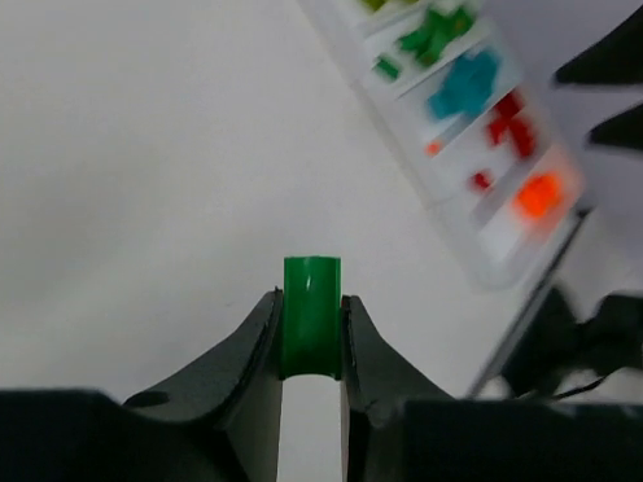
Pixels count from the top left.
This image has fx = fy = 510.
Q: Determine the additional camera distance of pixel (90, 290) over the green brick seen at (311, 340).
A: 23.5cm
Q: From this vantage point, how far off is pixel (228, 179)?
A: 45.4cm
Q: Say the depth of pixel (323, 227).
A: 50.4cm
Q: How far do you reckon pixel (228, 179) is from the green brick seen at (311, 340)?
A: 33.9cm
Q: Is it pixel (586, 105) or pixel (381, 397) that's farther from the camera?
A: pixel (586, 105)
Q: please estimate depth for pixel (313, 154)
A: 51.6cm
